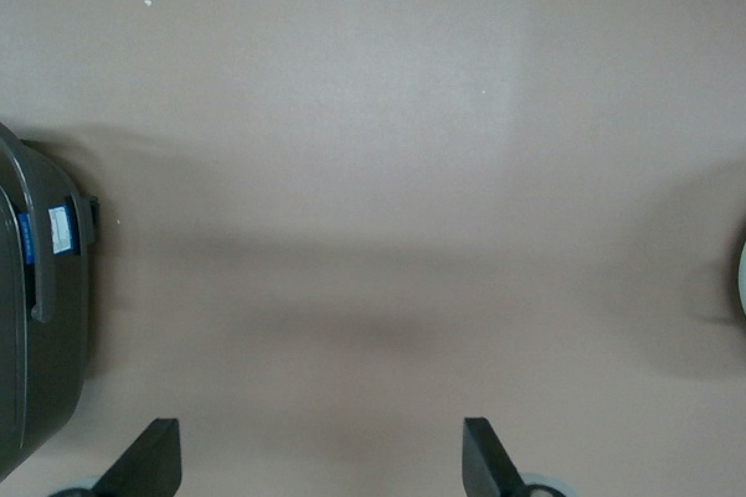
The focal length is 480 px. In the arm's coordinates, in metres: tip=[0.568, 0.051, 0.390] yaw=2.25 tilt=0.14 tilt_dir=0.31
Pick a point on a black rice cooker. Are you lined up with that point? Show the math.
Black rice cooker: at (1, 329)
Going straight down, the gripper lands at: (360, 227)
Error right in the picture ≈ -0.317 m
Error up in the picture ≈ -0.062 m
Picture right, in the arm's axes = (cos(yaw), sin(yaw)) = (cos(2.25), sin(2.25)) = (-0.628, 0.778)
Picture up, in the arm's axes = (-sin(yaw), cos(yaw)) = (-0.778, -0.628)
Move = error right * picture right + error up * picture up = -0.317 * (-0.628, 0.778) + (-0.062) * (-0.778, -0.628) = (0.247, -0.208) m
New position = tip + move = (0.568, 0.051) + (0.247, -0.208) = (0.815, -0.157) m
Length of the move = sqrt(0.247^2 + (-0.208)^2) = 0.323 m
Lined up (within 0.02 m)? 0.323 >= 0.02, so no
